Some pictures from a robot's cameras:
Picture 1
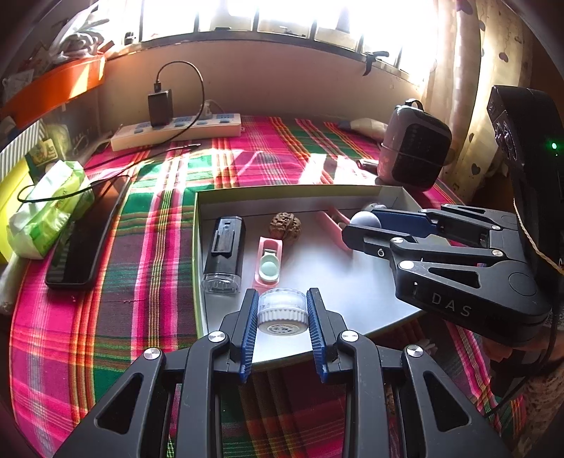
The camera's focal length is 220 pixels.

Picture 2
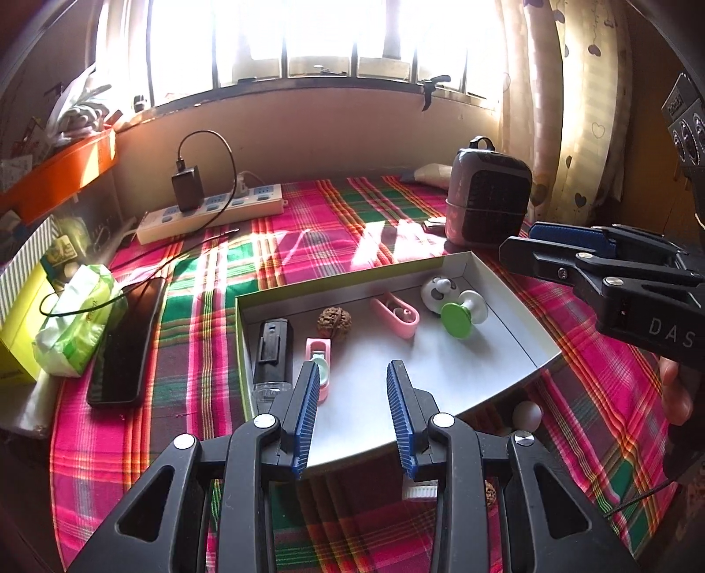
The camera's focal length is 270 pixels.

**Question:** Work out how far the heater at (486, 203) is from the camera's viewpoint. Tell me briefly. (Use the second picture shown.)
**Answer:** Approximately 28.7 cm.

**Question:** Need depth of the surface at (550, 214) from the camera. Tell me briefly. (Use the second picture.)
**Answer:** It's 73.0 cm away.

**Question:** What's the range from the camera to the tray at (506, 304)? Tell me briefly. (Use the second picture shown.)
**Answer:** Approximately 23.2 cm.

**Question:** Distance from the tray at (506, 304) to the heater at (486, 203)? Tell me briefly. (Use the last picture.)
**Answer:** About 13.4 cm.

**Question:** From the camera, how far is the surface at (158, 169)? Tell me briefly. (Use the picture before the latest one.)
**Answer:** 25.3 cm.

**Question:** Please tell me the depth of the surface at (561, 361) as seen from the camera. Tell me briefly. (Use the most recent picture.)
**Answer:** That's 21.0 cm.

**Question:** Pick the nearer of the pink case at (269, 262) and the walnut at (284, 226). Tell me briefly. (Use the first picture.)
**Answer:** The pink case sits closer.

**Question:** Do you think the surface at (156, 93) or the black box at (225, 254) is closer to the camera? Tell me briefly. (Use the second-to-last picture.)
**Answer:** The black box at (225, 254), by the look of it.

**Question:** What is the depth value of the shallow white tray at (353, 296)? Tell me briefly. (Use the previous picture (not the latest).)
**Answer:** About 16.8 cm.

